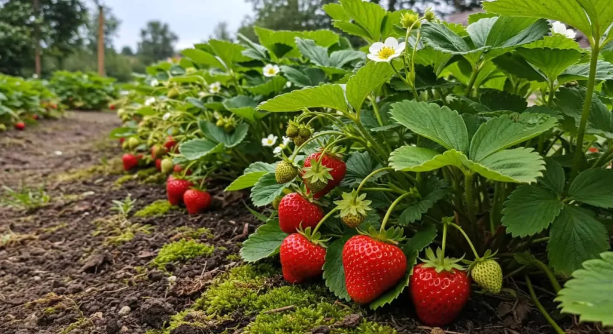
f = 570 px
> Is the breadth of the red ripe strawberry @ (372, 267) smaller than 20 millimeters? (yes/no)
no
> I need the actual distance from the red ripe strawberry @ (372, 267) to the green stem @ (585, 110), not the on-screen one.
18.8 centimeters
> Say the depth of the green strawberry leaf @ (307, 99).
42.2 centimeters
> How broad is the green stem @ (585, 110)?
0.4 centimeters
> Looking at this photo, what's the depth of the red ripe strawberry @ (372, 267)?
39.7 centimeters
